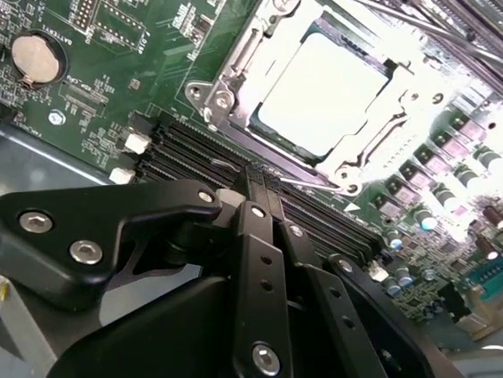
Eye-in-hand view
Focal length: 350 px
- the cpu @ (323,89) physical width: 4.3cm
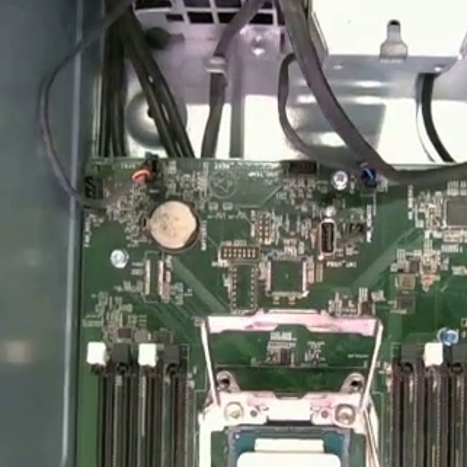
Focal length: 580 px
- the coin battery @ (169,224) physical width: 2.2cm
